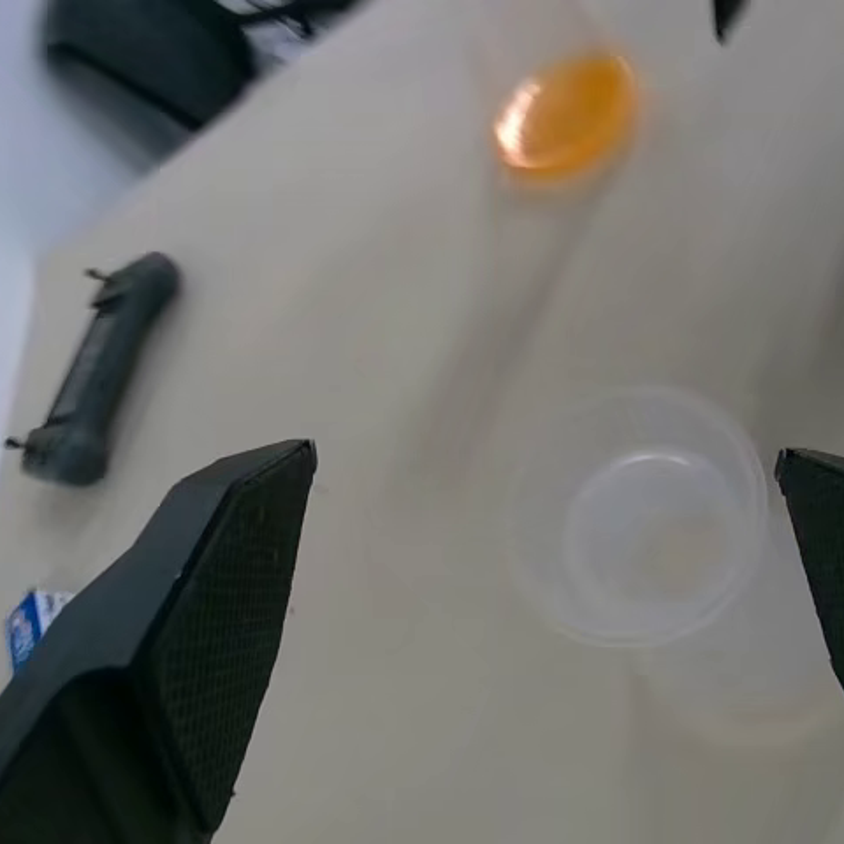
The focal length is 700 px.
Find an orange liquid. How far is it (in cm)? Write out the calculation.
Location: (551, 115)
Edges: (496, 141), (635, 95)
Size in pixels = √((635 - 496)² + (141 - 95)²) = 146 px
Actual size ≈ 9.4 cm
Distance = focal length × actual size / size in pixels = 700 × 9.4 / 146 = 45.1 cm
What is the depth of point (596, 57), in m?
0.46
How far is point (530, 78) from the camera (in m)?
0.48
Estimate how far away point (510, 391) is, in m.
0.38
